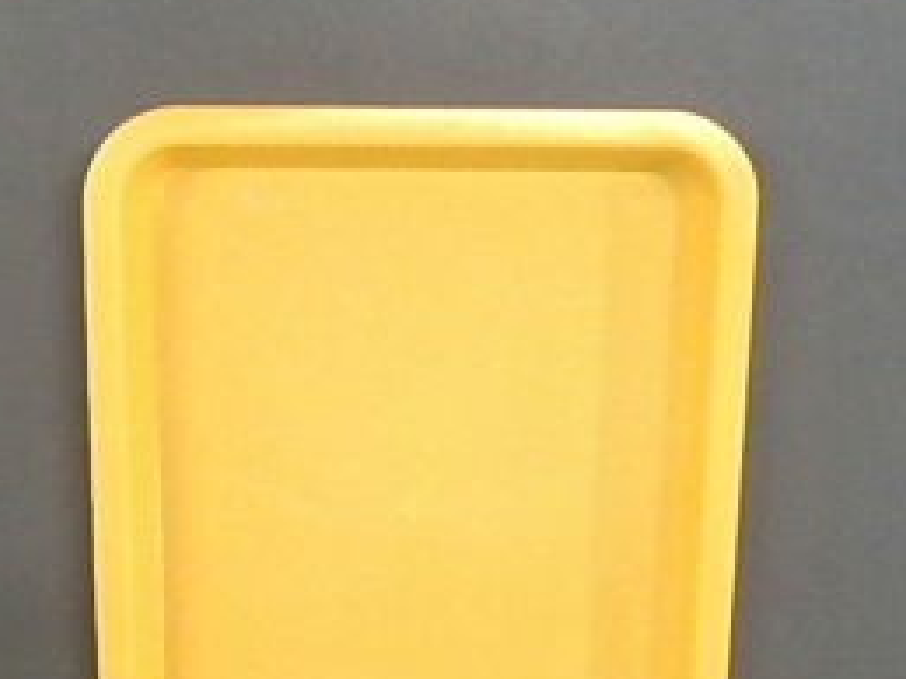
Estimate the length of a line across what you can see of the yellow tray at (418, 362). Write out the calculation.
Physical size ≈ 26.6 cm
Opposite edges: (96, 504), (736, 504)
Apparent size = 736 - 96 = 640 px
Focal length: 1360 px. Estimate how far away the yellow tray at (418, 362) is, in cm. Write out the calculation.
Depth = focal length × physical size / apparent size = 1360 × 26.6 / 640 = 56.5 cm
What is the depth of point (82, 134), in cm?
55.0
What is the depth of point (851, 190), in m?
0.57
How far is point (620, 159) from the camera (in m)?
0.55
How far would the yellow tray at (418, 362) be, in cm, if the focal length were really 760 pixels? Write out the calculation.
Depth = focal length × physical size / apparent size = 760 × 26.6 / 640 = 31.6 cm
